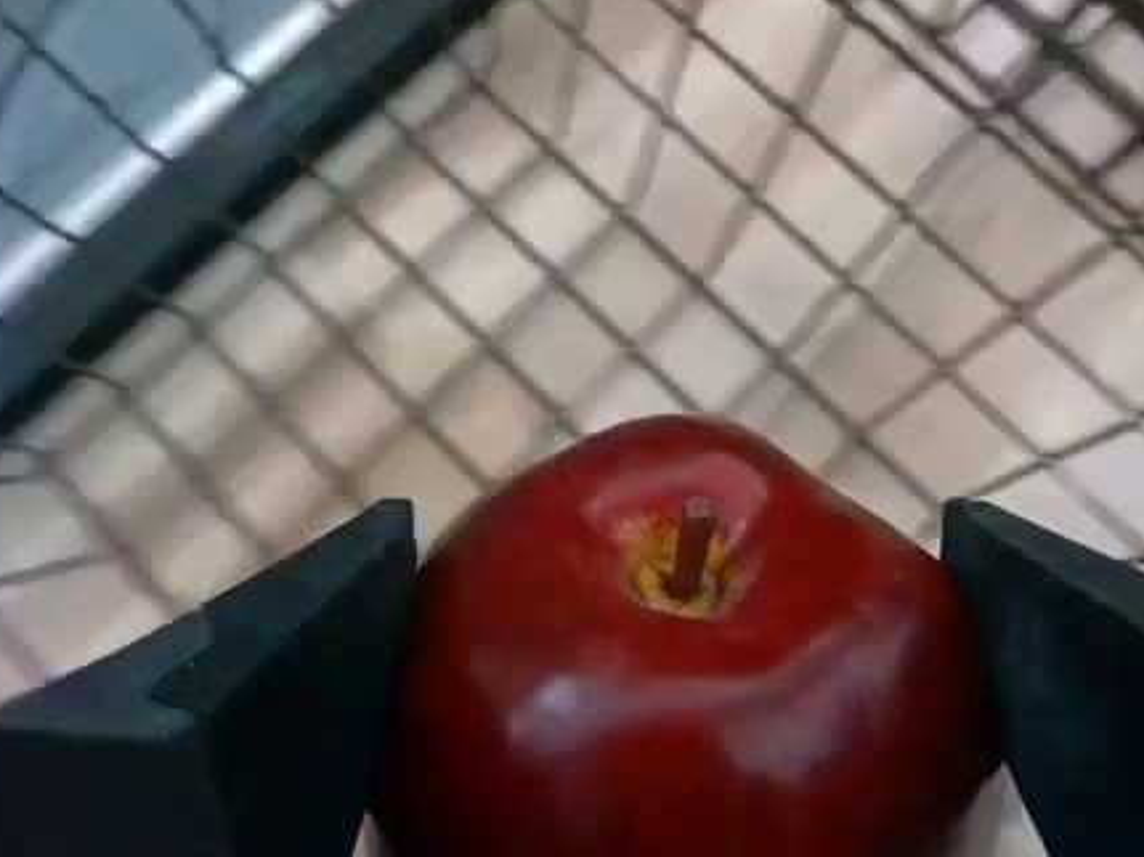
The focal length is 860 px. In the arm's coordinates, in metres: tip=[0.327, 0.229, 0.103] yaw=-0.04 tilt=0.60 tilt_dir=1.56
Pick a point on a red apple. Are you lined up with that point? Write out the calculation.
Red apple: at (686, 646)
Where the gripper would land if it went straight down: (684, 536)
Error right in the picture ≈ -0.002 m
Error up in the picture ≈ -0.012 m
Picture right, in the arm's axes = (cos(yaw), sin(yaw)) = (cos(-0.04), sin(-0.04)) = (0.999, -0.040)
Picture up, in the arm's axes = (-sin(yaw), cos(yaw)) = (0.040, 0.999)
Move = error right × picture right + error up × picture up = -0.002 × (0.999, -0.040) + (-0.012) × (0.040, 0.999) = (-0.002, -0.012) m
Goal = tip + move = (0.327, 0.229) + (-0.002, -0.012) = (0.325, 0.217) m
Length of the move = √((-0.002)² + (-0.012)²) = 0.012 m
Lined up (within 0.02 m)? 0.012 < 0.02, so yes
